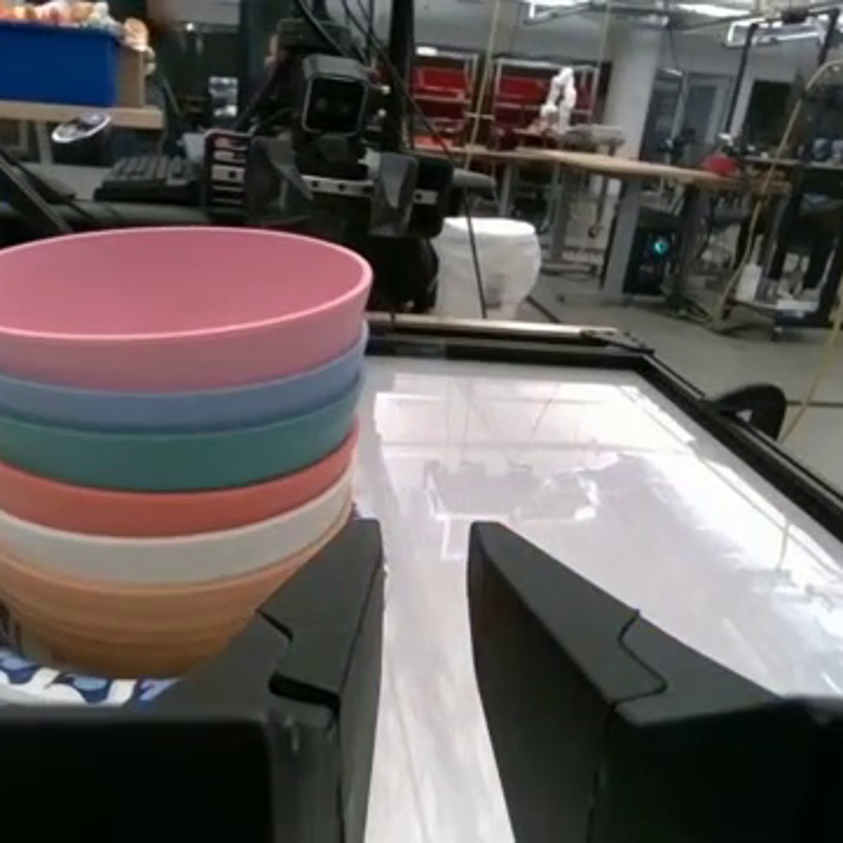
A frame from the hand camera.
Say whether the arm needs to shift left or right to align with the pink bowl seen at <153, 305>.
Left.
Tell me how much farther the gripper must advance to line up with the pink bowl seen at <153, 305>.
0.240 m.
